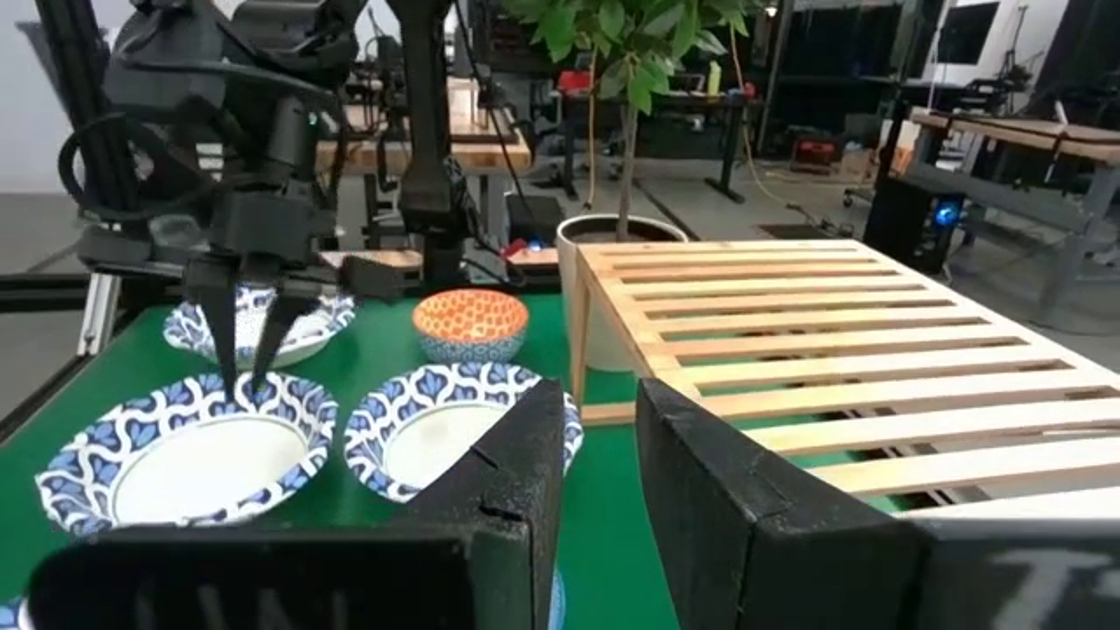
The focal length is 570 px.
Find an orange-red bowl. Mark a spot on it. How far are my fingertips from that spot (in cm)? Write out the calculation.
Where the fingertips would meet: at (611, 413), depth ≈ 10.9 cm
Orange-red bowl: at (468, 321), depth ≈ 55.1 cm
Forward = object depth - fingertip depth = 55.1 - 10.9 = 44.2 cm
Right of the fingertips ≈ -9.5 cm
Down from the fingertips ≈ -1.4 cm
Total distance = √(forward² + right² + down²) = √(44.2² + (-9.5)² + (-1.4)²) = 45.2 cm
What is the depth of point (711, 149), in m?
4.010
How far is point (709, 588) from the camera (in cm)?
7.0
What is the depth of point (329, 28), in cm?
38.3
